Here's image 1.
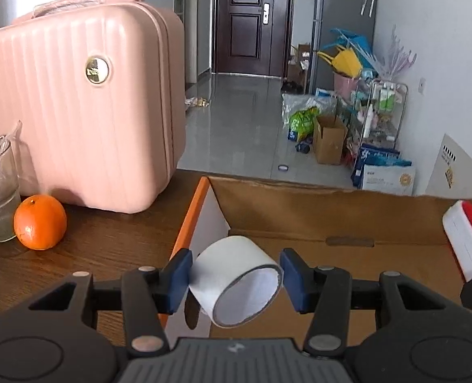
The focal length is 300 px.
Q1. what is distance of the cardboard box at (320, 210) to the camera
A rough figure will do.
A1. Approx. 12 in

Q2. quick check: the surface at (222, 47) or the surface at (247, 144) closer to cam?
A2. The surface at (247, 144)

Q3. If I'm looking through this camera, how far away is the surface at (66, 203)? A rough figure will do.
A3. Approx. 14 in

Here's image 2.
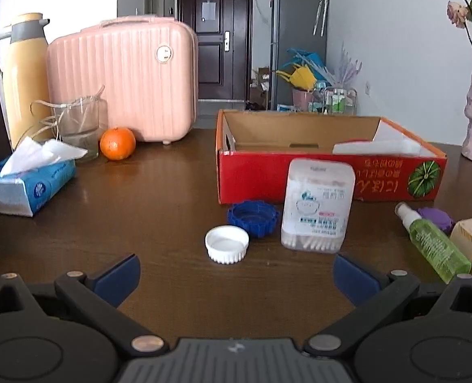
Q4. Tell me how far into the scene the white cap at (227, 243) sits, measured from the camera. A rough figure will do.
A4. Approx. 11 in

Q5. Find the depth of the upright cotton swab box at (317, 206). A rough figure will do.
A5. Approx. 11 in

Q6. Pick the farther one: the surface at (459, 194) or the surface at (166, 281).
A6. The surface at (459, 194)

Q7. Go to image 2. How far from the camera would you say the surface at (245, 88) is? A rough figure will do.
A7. Approx. 185 in

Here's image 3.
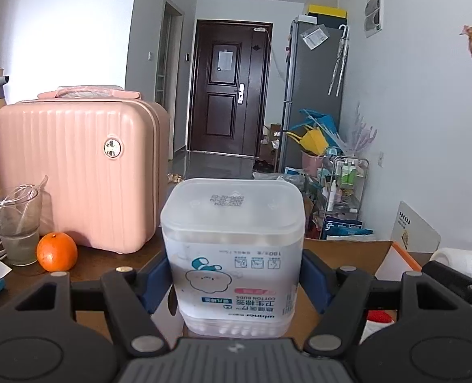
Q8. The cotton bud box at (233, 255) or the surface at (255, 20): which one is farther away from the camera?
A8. The surface at (255, 20)

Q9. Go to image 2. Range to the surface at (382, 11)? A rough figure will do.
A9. Approx. 57 in

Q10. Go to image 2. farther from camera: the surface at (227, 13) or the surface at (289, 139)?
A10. The surface at (227, 13)

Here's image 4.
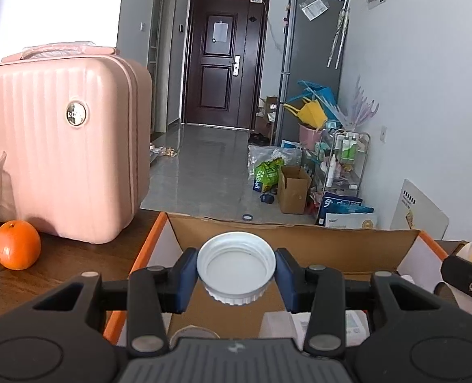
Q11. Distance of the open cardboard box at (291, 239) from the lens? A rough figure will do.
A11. Approx. 14 in

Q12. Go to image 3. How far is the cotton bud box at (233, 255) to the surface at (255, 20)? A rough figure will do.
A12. Approx. 189 in

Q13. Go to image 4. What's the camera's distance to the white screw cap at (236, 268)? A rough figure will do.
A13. Approx. 5 in

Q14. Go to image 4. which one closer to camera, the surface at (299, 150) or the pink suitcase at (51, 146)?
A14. The pink suitcase at (51, 146)

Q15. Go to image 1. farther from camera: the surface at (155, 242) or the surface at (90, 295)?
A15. The surface at (155, 242)

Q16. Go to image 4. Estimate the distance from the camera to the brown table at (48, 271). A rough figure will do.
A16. Approx. 12 in

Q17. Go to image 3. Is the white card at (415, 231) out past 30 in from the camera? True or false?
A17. True

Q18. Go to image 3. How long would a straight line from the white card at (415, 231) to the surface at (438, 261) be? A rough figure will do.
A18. Approx. 49 in

